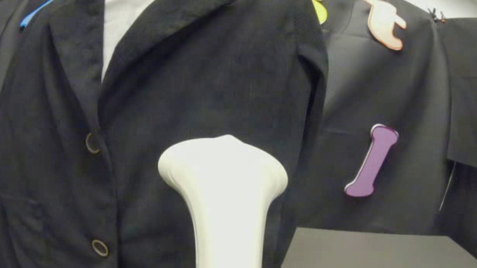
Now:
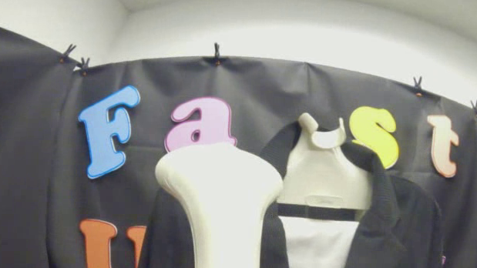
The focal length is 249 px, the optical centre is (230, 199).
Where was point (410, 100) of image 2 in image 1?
out of view
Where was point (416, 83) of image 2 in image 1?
out of view
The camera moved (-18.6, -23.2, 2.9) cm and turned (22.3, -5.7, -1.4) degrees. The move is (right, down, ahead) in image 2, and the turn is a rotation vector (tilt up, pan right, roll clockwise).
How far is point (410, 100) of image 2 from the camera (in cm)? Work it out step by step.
Match in image 1: out of view, so can't triangulate
Estimated depth ~ 68.5 cm
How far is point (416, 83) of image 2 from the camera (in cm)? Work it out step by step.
Match in image 1: out of view, so can't triangulate
Estimated depth ~ 67.5 cm
